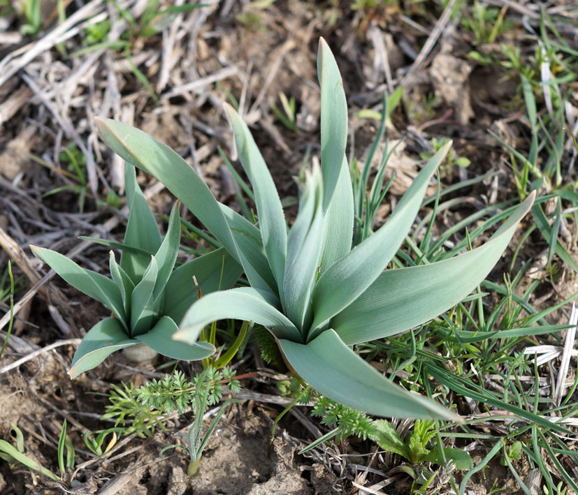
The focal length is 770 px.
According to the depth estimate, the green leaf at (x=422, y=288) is 37.3 cm from the camera.
